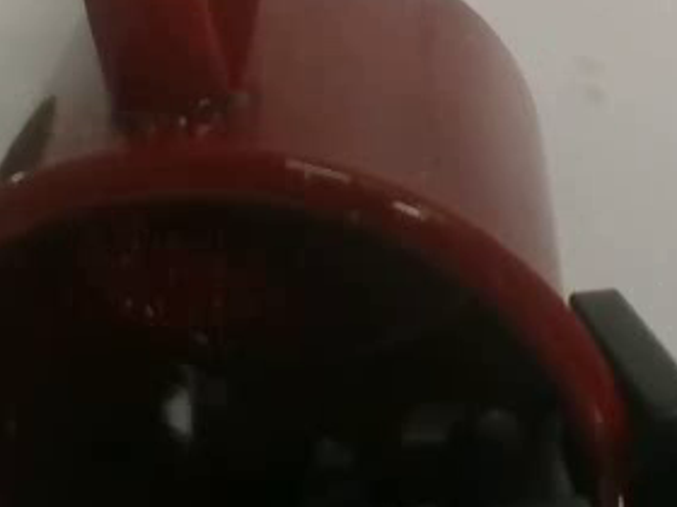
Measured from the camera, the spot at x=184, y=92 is 145 millimeters away.
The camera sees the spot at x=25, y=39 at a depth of 319 millimeters.
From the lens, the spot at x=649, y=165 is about 315 millimeters away.
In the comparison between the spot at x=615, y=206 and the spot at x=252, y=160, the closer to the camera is the spot at x=252, y=160.
